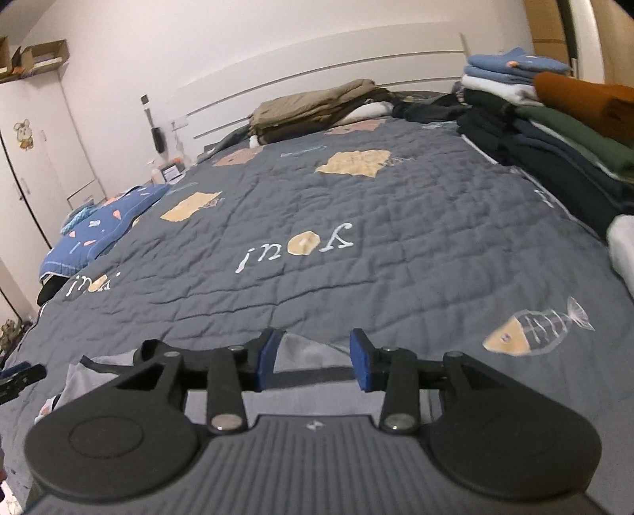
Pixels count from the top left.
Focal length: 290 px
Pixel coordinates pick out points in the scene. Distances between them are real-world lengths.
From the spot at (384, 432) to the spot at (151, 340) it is 40.9 centimetres.
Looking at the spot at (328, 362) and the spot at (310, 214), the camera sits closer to the spot at (328, 362).
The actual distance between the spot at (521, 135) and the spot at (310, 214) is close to 48.8 centimetres.
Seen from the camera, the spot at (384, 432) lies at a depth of 5.5 centimetres.
